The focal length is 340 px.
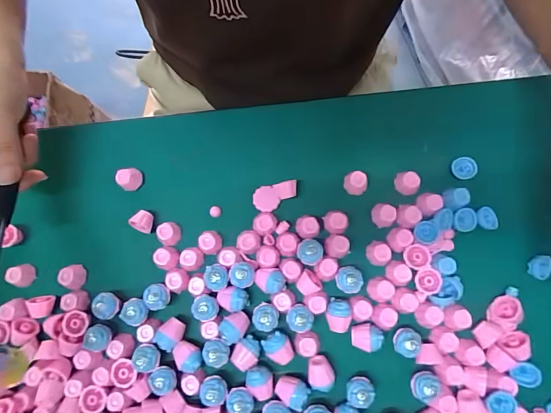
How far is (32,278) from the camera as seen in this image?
0.949 ft

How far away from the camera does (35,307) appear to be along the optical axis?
271 mm

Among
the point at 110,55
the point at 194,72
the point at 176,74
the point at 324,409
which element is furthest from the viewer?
the point at 110,55

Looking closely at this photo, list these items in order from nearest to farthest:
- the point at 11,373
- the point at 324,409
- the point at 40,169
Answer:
the point at 11,373, the point at 324,409, the point at 40,169

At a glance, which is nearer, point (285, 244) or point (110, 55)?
point (285, 244)

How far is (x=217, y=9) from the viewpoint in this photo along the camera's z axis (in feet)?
0.830

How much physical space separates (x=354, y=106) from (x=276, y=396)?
291 millimetres

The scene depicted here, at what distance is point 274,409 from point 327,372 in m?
0.047

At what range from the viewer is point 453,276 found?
0.911 feet

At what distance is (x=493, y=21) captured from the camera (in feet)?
2.515

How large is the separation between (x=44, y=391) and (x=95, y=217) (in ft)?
0.475

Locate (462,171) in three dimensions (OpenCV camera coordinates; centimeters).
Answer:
(16.0, -3.0, 30.0)

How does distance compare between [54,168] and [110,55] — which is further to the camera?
[110,55]

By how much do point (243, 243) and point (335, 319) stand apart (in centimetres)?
9.4

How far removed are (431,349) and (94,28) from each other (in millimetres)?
1271

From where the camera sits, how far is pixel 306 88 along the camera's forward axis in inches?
15.13

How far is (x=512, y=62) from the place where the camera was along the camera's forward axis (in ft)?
2.413

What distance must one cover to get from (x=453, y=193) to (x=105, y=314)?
0.296 meters

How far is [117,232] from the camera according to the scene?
334 mm

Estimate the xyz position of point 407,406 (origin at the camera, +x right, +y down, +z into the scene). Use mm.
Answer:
(101, 154, 272)

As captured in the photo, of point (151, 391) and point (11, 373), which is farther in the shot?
point (151, 391)

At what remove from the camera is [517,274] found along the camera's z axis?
290 millimetres

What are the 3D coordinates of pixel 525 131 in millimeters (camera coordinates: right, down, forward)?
(219, -66, 309)
